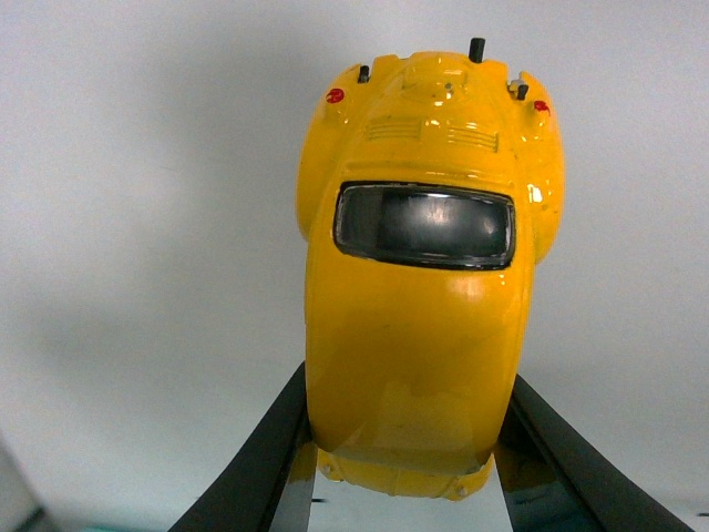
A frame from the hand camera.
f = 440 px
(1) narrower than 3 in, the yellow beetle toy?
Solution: yep
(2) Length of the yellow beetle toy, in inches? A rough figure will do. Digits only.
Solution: 3
